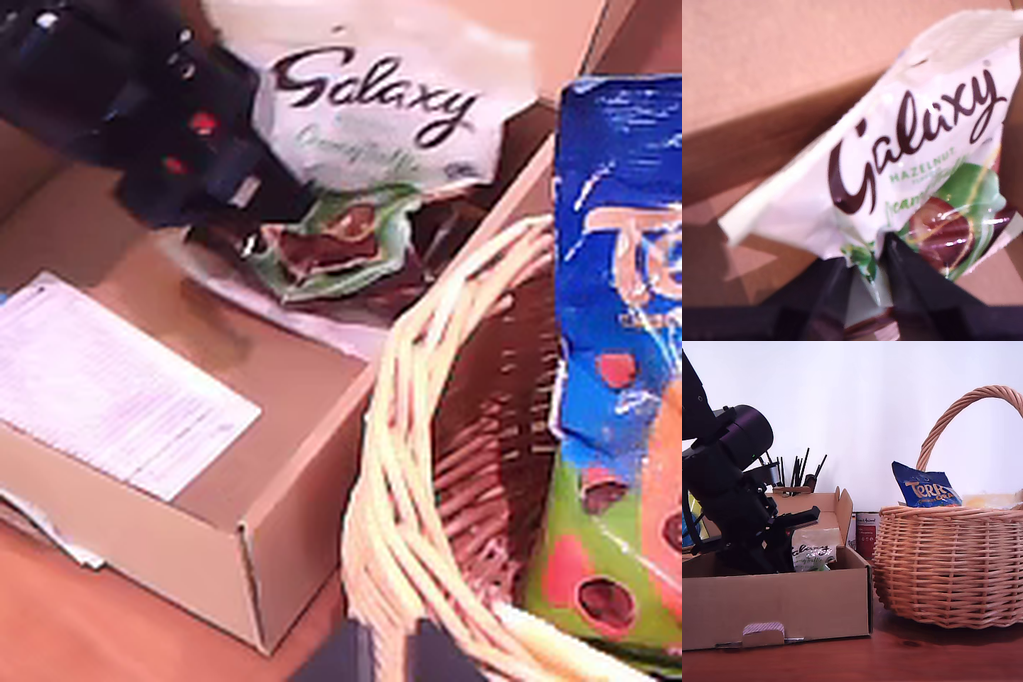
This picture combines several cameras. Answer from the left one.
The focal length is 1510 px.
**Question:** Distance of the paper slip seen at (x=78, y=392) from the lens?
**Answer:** Approximately 52.5 centimetres.

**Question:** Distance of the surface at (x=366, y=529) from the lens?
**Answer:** Approximately 35.3 centimetres.

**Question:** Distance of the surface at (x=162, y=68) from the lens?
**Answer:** Approximately 43.8 centimetres.

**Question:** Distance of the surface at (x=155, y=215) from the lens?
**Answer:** Approximately 47.1 centimetres.

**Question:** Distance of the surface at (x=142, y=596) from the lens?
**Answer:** Approximately 47.8 centimetres.

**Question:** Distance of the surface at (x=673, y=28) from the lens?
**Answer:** Approximately 63.5 centimetres.

